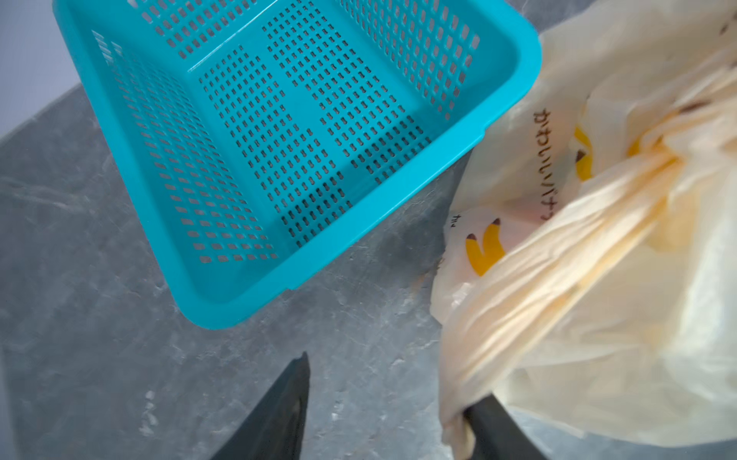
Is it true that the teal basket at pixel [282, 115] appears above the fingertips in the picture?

yes

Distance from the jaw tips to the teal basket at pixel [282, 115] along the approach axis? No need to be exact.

25 cm

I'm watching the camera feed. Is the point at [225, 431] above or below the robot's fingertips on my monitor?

below

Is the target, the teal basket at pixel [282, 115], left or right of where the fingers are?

left

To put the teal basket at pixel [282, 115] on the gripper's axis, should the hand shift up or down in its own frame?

up

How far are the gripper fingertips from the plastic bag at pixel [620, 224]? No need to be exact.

9 cm

